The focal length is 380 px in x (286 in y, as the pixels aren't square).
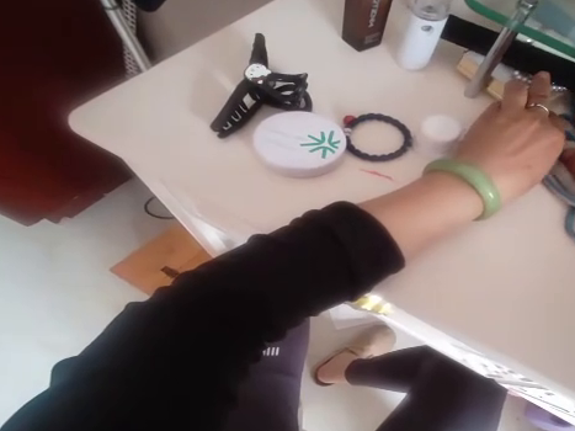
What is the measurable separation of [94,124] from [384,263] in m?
0.28

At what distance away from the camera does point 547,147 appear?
276mm

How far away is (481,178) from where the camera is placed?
0.25 m

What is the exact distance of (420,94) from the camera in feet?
1.24

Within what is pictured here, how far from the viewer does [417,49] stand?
370mm

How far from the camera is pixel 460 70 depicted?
1.265 ft

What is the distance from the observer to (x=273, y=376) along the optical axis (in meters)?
0.46

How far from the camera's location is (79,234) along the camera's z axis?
1.09 meters

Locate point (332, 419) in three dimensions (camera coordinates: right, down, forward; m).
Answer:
(0.095, 0.596, 0.757)

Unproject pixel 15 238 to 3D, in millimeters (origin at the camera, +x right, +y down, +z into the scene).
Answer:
(-660, 89, 1082)

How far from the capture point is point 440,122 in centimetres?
32.2

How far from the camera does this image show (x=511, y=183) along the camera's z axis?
26.9cm

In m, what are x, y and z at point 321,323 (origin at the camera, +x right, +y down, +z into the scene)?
(0.089, 0.368, 0.940)

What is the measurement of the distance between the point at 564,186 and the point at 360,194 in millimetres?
181
